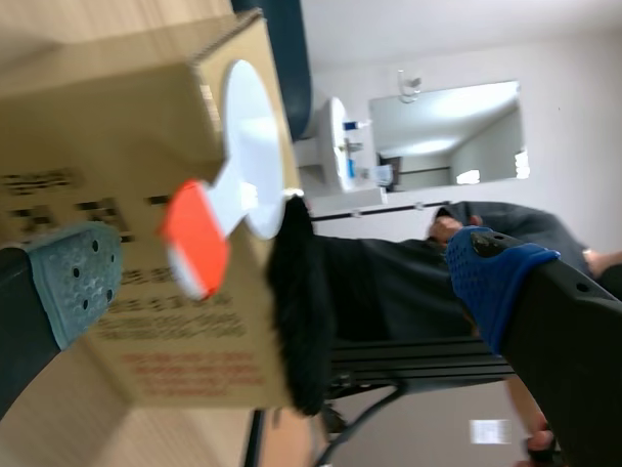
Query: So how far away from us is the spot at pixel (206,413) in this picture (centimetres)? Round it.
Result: 32
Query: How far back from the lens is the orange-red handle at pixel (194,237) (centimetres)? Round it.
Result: 10
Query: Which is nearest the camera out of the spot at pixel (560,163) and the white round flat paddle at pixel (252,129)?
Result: white round flat paddle at pixel (252,129)
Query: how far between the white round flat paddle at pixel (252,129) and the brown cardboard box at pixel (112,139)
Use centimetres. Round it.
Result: 5
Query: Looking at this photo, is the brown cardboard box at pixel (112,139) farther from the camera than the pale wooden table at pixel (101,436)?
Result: no
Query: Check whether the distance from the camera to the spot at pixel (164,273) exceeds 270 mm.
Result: no
